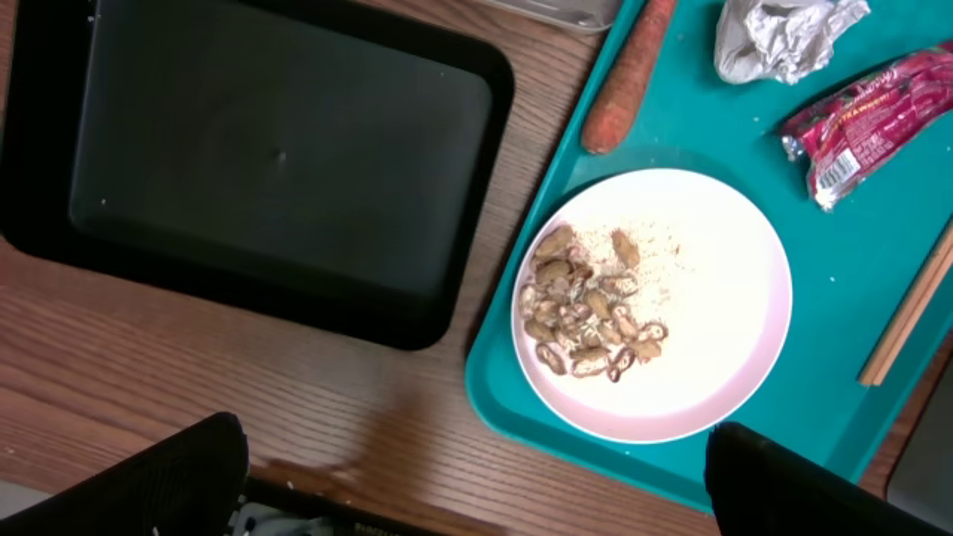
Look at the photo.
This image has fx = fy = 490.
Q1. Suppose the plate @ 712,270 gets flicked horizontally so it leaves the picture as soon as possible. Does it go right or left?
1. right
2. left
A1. 1

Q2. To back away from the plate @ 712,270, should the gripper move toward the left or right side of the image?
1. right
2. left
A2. 2

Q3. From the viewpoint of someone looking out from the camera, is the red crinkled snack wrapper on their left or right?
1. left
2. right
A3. 2

